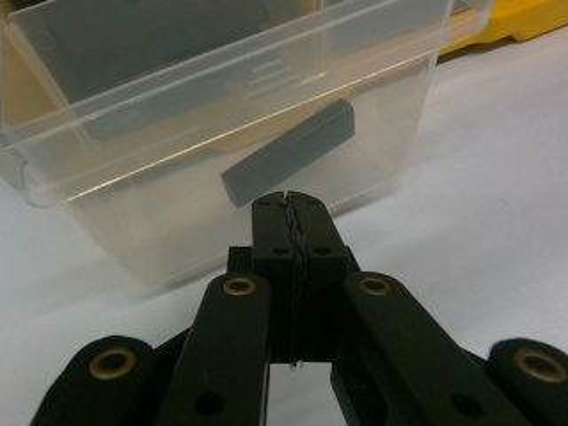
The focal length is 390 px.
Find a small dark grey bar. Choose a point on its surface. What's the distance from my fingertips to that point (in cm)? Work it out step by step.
Where the fingertips would meet: at (281, 238), depth ≈ 11.4 cm
Small dark grey bar: at (290, 155), depth ≈ 12.1 cm
Ahead = object depth − fingertip depth = 12.1 − 11.4 = 0.7 cm
Right of the fingertips ≈ 0.4 cm
Down from the fingertips ≈ -2.6 cm
Total distance = √(ahead² + right² + down²) = √(0.7² + 0.4² + (-2.6)²) = 2.7 cm
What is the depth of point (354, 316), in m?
0.068
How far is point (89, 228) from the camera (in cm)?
11.2
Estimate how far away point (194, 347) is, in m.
0.058
